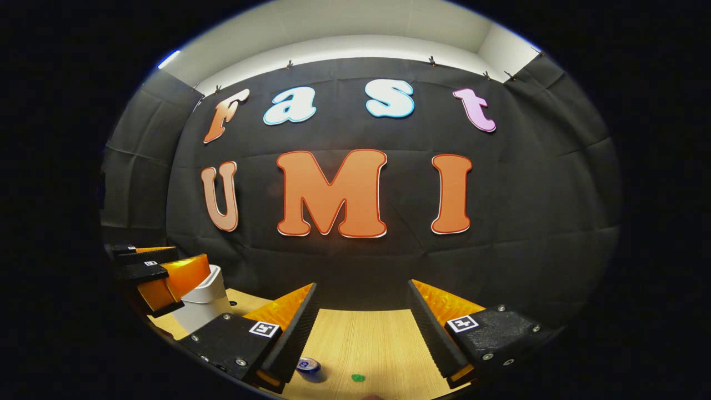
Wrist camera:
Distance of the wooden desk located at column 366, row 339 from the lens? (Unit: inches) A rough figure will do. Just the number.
16
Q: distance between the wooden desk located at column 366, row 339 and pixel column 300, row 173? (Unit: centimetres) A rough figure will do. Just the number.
66
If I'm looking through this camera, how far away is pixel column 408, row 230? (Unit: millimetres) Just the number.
548
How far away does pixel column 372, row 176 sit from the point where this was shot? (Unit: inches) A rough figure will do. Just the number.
21
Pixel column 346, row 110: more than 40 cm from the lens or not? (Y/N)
Y
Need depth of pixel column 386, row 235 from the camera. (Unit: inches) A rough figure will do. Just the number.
22
